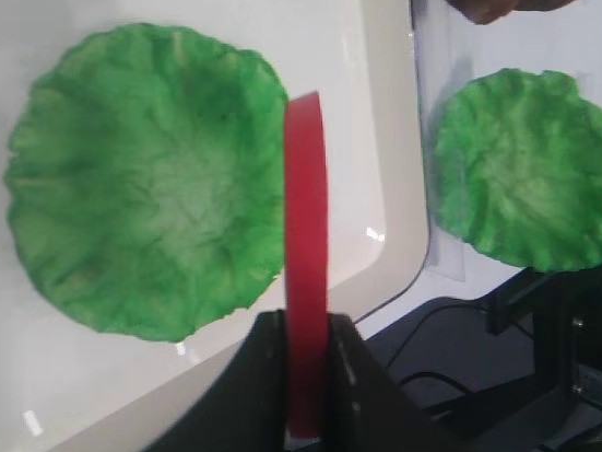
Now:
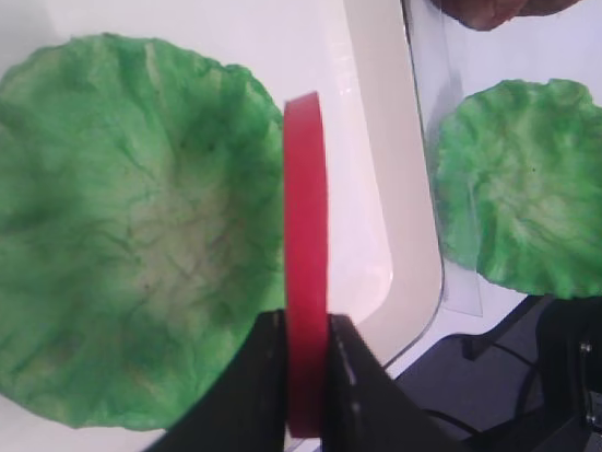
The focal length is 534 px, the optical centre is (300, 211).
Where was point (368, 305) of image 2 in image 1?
[359, 264]
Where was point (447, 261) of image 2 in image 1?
[438, 229]
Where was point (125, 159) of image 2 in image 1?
[150, 123]
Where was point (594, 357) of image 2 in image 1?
[587, 333]
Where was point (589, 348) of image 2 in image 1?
[581, 323]
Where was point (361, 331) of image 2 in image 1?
[351, 283]
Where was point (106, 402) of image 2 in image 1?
[124, 315]
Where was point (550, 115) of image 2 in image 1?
[541, 103]
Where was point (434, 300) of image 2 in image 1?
[419, 263]
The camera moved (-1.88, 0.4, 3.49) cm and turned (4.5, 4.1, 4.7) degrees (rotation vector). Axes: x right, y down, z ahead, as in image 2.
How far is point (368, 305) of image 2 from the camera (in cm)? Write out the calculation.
Match in image 1: (359, 264)
Lens distortion: small
Without the rotation = (359, 264) rotated by (-4.5, -4.1, -4.7) degrees = (327, 303)
Shift in x = 327 - 368 = -41 px
Pixels from centre = 327 - 300 = 27 px
Depth = (focal length × move right - pixels from centre × move ahead) / shift = (534 × (-1.88) - 27 × 3.49) / (-41) = (-1003.92 - 94.23) / (-41) = -1098.15 / (-41) = 26.8 cm
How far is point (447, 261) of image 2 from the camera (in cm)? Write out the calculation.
Match in image 1: (438, 229)
Lens distortion: small
Without the rotation = (438, 229) rotated by (-4.5, -4.1, -4.7) degrees = (401, 261)
Shift in x = 401 - 447 = -46 px
Pixels from centre = 401 - 300 = 101 px
Depth = (focal length × move right - pixels from centre × move ahead) / shift = (534 × (-1.88) - 101 × 3.49) / (-46) = (-1003.92 - 352.49) / (-46) = -1356.41 / (-46) = 29.5 cm
